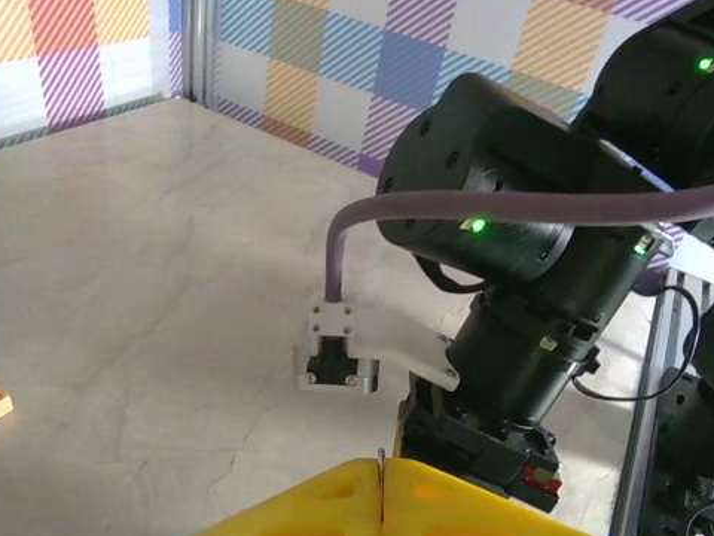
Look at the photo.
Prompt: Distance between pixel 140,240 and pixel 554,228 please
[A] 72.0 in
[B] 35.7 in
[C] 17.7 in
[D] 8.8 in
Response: C

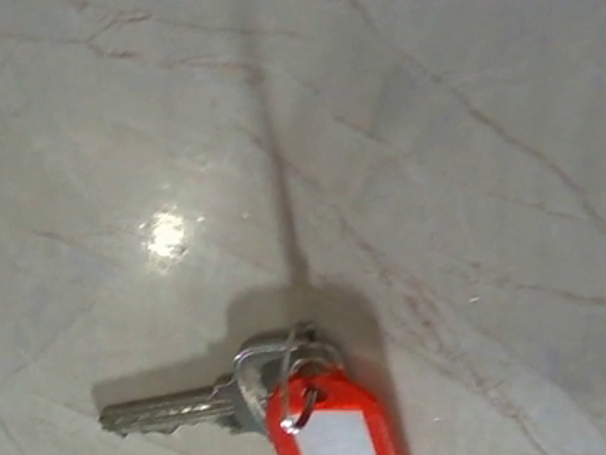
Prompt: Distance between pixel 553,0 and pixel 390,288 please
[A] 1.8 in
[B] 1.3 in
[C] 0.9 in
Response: A

